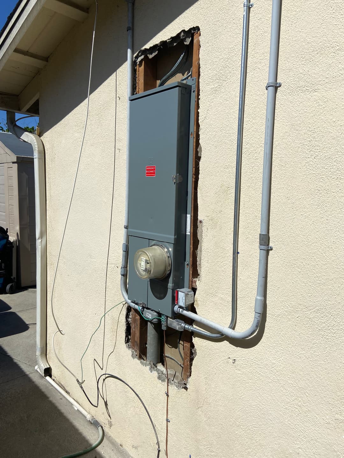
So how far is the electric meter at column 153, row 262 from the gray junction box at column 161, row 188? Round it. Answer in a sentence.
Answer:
I'd say 35 centimetres.
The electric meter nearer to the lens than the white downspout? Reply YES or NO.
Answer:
YES
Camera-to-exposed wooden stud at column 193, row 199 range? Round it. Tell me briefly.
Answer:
About 187 centimetres.
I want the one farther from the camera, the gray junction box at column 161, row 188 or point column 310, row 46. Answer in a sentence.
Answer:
That's the gray junction box at column 161, row 188.
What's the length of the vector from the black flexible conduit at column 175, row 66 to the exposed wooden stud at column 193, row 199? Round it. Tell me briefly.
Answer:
About 69 centimetres, straight-line.
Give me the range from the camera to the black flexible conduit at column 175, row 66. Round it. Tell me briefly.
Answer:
202 centimetres.
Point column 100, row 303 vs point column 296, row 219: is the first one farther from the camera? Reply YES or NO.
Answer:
YES
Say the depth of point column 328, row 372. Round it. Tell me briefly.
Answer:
146 centimetres from the camera.
